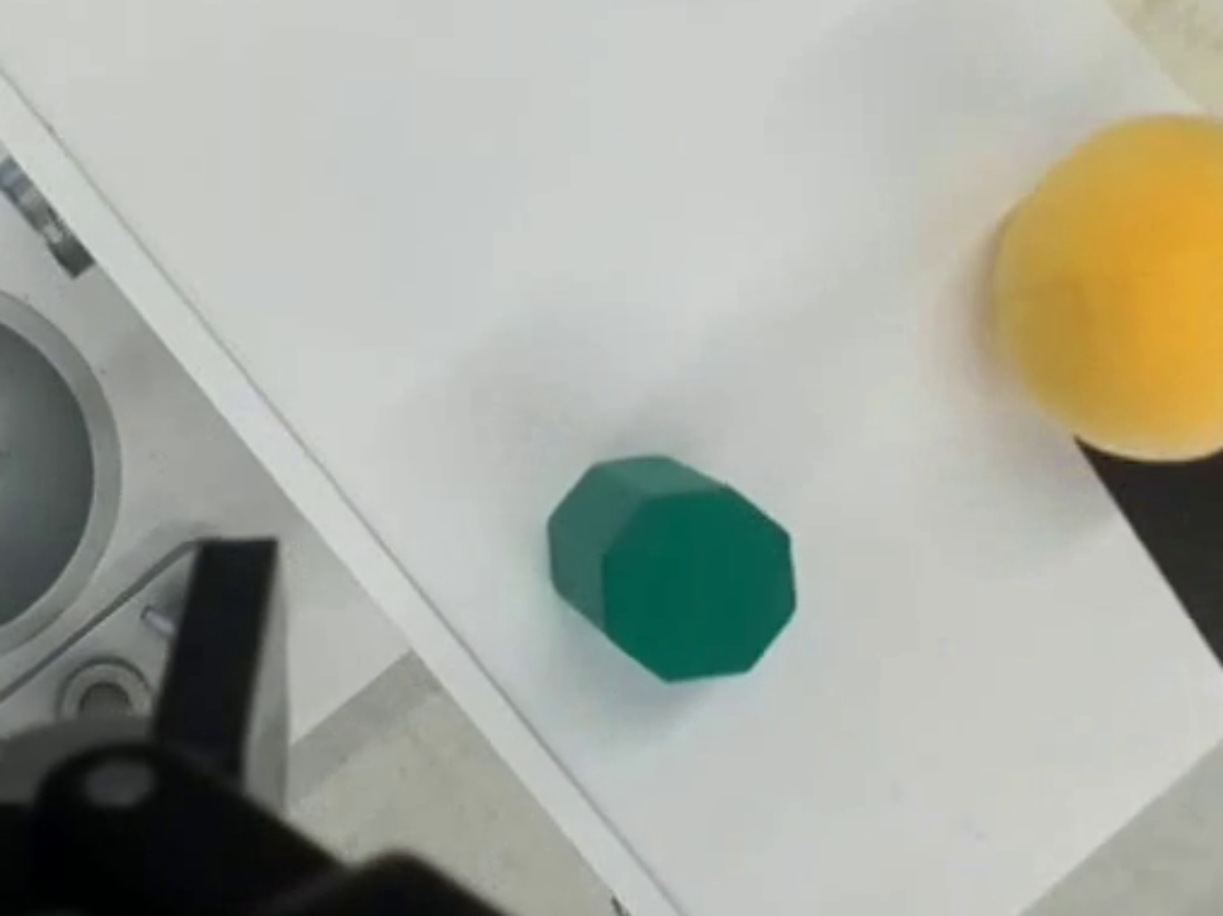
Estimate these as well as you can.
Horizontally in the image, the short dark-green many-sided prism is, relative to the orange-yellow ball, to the left.
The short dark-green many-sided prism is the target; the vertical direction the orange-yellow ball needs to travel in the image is down.
